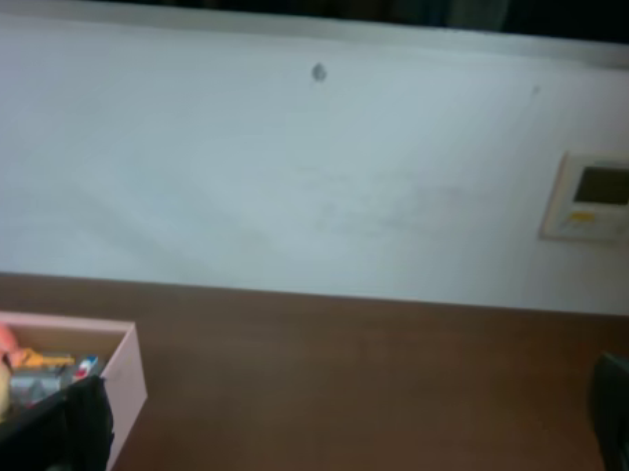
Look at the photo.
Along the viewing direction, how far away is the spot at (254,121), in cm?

59.4 cm

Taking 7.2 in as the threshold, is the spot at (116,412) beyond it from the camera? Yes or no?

yes

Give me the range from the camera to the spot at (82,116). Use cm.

59.9 cm

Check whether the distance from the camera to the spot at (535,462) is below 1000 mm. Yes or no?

yes

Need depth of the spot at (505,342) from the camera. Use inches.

25.1 in

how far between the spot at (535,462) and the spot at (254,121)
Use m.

0.517 m

